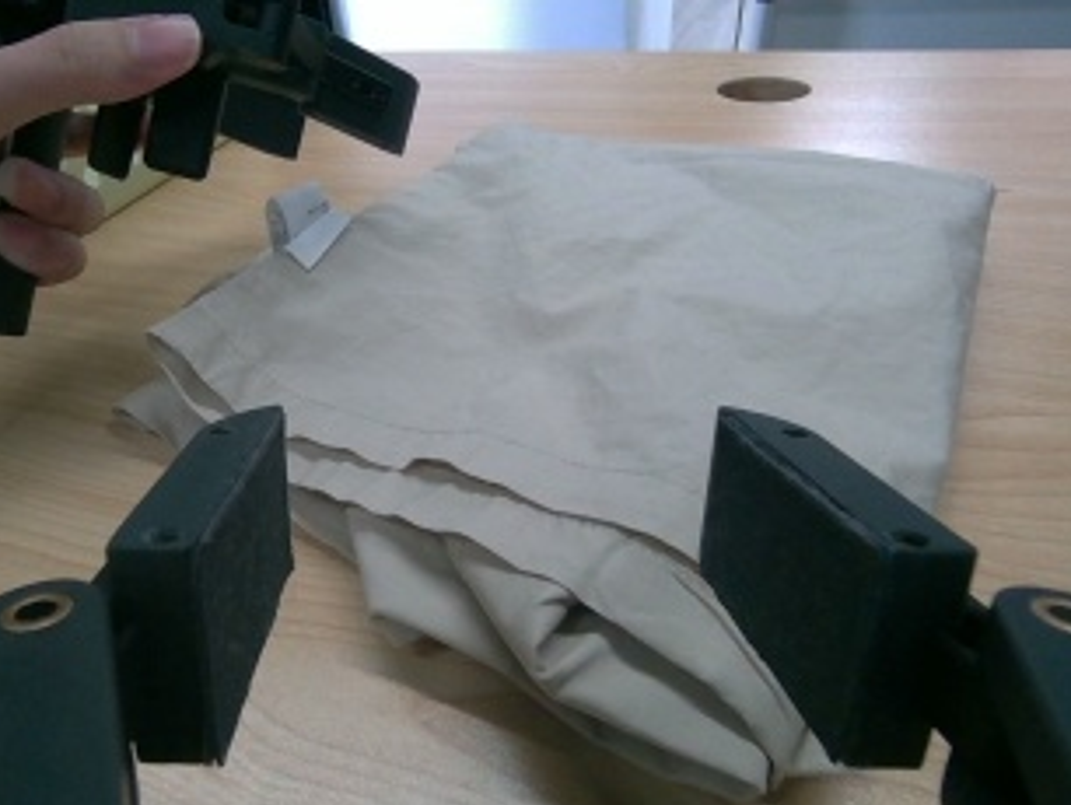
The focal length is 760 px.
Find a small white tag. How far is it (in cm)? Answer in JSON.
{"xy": [306, 222], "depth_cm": 24.1}
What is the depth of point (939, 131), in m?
0.356
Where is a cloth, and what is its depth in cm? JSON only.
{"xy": [596, 288], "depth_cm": 22.5}
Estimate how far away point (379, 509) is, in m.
0.165
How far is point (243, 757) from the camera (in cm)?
14.5
